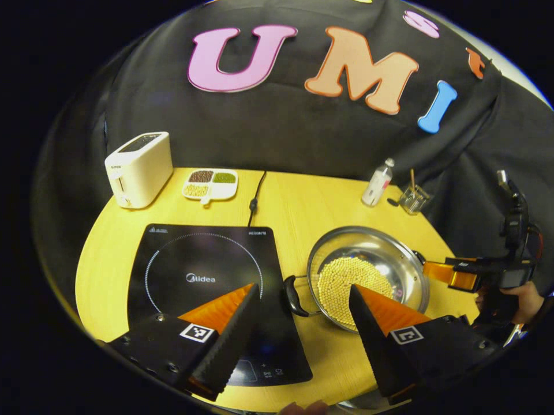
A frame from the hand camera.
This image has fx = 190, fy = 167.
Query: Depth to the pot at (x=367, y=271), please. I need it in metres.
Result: It's roughly 0.327 m from the lens.
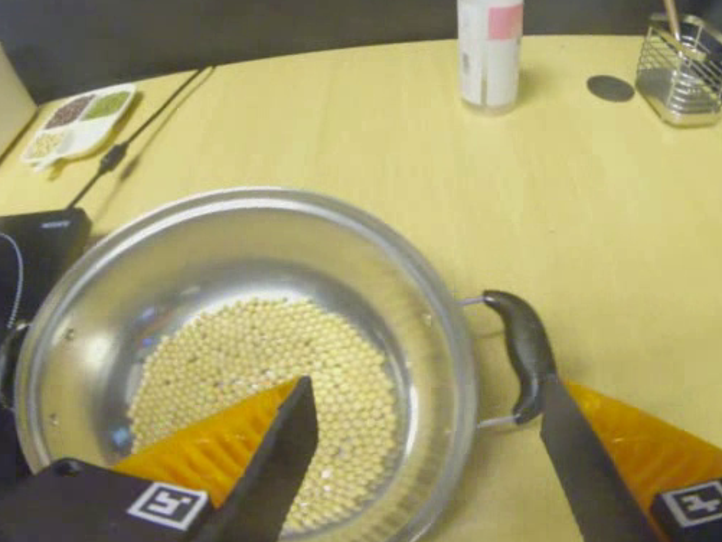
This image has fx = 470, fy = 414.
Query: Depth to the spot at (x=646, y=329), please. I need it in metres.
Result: It's roughly 0.273 m from the lens.
